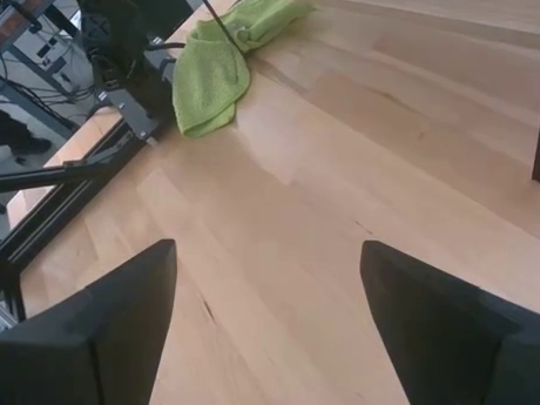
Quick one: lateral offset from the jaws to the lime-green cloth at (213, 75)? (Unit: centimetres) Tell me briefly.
Roughly 5.1 centimetres to the left for the lime-green cloth.
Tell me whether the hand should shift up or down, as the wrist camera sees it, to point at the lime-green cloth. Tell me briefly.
Up, as the camera sees it.
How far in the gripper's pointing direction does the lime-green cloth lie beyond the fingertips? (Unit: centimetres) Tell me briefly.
Close to 44.3 centimetres.
